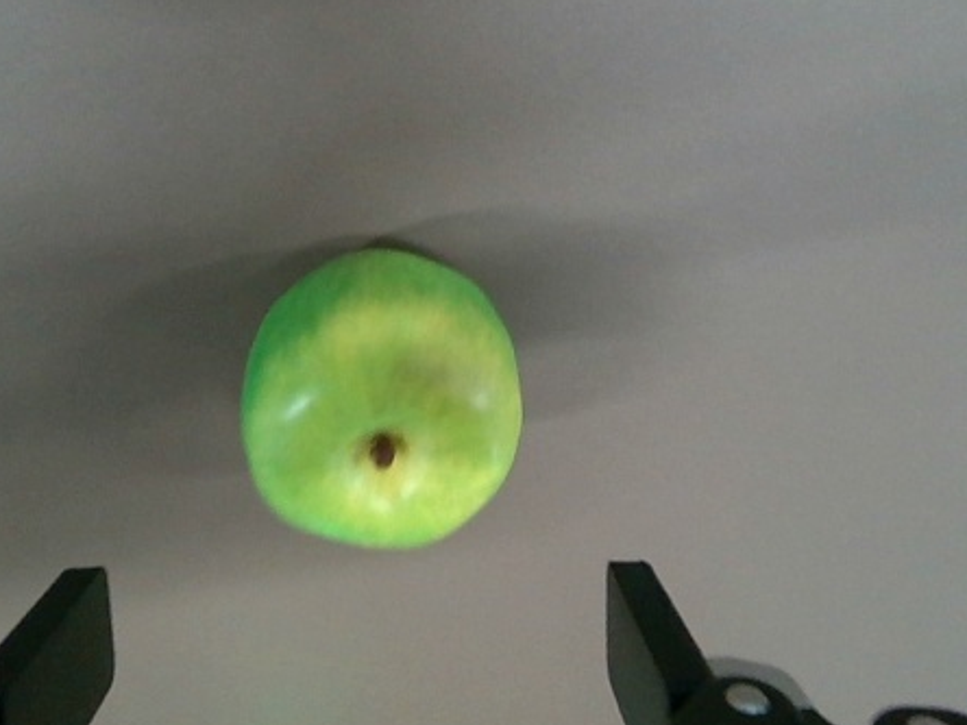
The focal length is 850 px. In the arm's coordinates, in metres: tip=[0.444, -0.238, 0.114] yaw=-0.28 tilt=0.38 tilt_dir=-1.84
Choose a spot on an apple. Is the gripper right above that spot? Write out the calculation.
Apple: at (382, 379)
Going straight down, the gripper lands at: (367, 411)
Offset right in the image: about 0.004 m
Offset up in the image: about 0.008 m
Image right, in the arm's axes = (cos(yaw), sin(yaw)) = (cos(-0.28), sin(-0.28)) = (0.961, -0.276)
Image up, in the arm's axes = (-sin(yaw), cos(yaw)) = (0.276, 0.961)
Move = offset right * image right + offset up * image up = 0.004 * (0.961, -0.276) + 0.008 * (0.276, 0.961) = (0.006, 0.007) m
New position = tip + move = (0.444, -0.238) + (0.006, 0.007) = (0.450, -0.231) m
Length of the move = sqrt(0.006^2 + 0.007^2) = 0.009 m
Lined up (within 0.02 m)? 0.009 < 0.02, so yes
